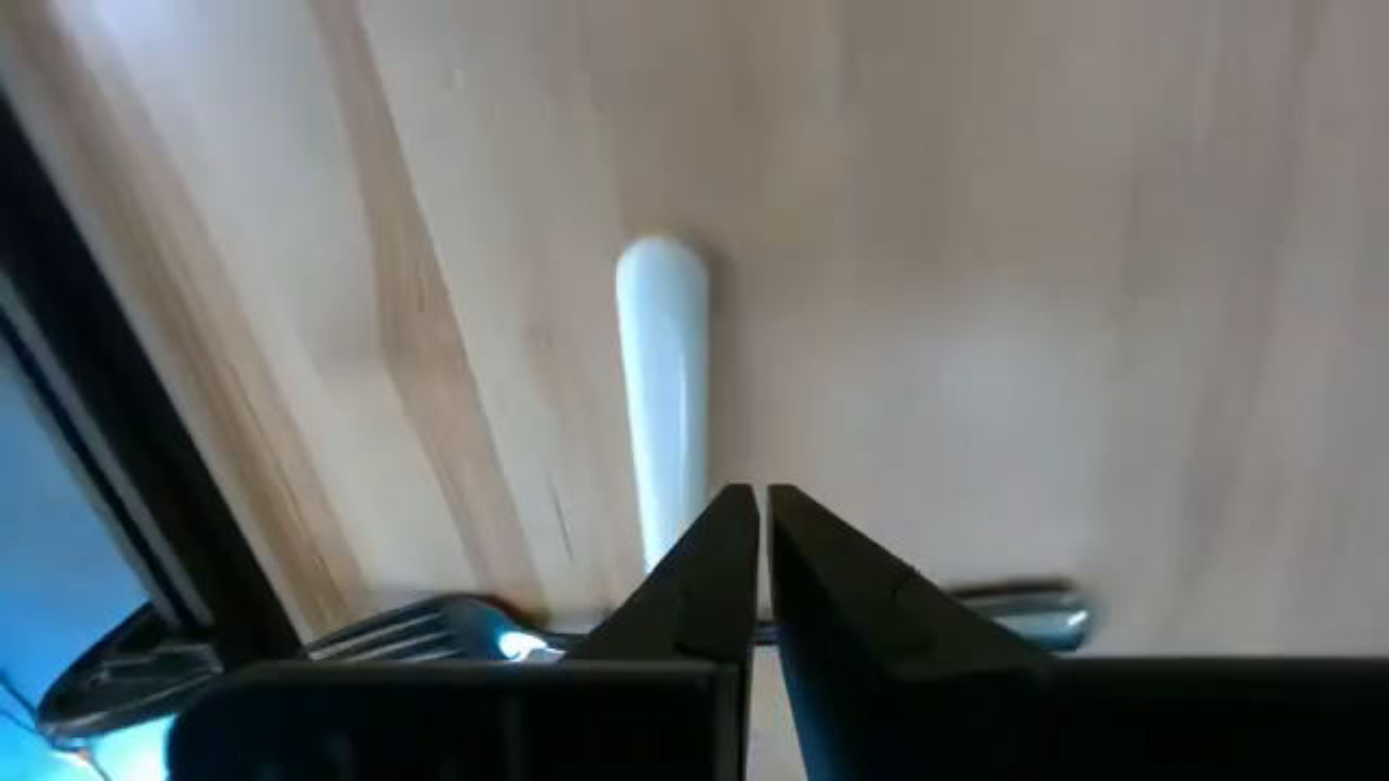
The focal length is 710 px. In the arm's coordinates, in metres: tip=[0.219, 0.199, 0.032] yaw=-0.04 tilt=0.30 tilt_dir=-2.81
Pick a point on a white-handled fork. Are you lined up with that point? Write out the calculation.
White-handled fork: pixel (660, 372)
Spot straight below the gripper: (802, 410)
Error right in the image ~ -0.028 m
Error up in the image ~ 0.007 m
Image right, in the arm's axes = (cos(yaw), sin(yaw)) = (cos(-0.04), sin(-0.04)) = (0.999, -0.040)
Image up, in the arm's axes = (-sin(yaw), cos(yaw)) = (0.040, 0.999)
Move = error right * image right + error up * image up = -0.028 * (0.999, -0.040) + 0.007 * (0.040, 0.999) = (-0.028, 0.008) m
Target = tip + move = (0.219, 0.199) + (-0.028, 0.008) = (0.191, 0.207) m
Length of the move = sqrt((-0.028)**2 + 0.008**2) = 0.029 m
Lined up (within 0.02 m)? 0.029 >= 0.02, so no
